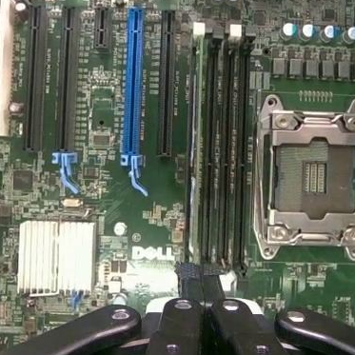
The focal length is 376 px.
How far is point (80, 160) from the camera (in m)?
0.237
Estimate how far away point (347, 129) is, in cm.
23.9
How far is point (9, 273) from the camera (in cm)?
23.3
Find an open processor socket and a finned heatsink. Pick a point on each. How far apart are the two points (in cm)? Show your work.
Open processor socket: at (314, 173), depth ≈ 23.8 cm
Finned heatsink: at (56, 258), depth ≈ 22.5 cm
Offset in the image plane ≈ 16.8 cm
Depth offset = 23.8 - 22.5 = 1.3 cm
Straight-line distance = √(offset in the image plane² + depth offset²) = √(16.8² + 1.3²) = 16.9 cm
